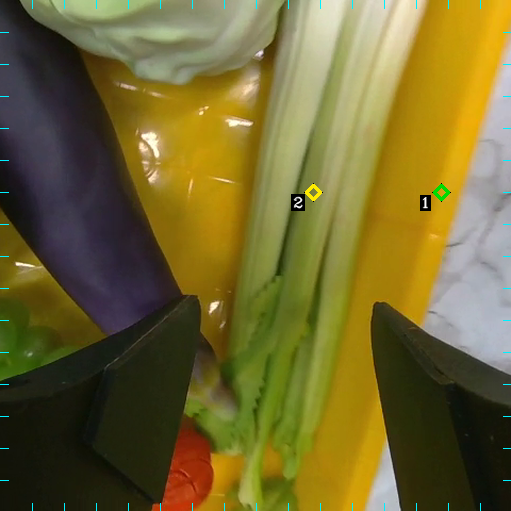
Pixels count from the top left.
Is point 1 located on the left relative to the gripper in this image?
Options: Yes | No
No

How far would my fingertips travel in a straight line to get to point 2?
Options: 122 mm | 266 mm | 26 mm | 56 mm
56 mm

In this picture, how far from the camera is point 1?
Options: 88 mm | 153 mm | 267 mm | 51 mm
153 mm

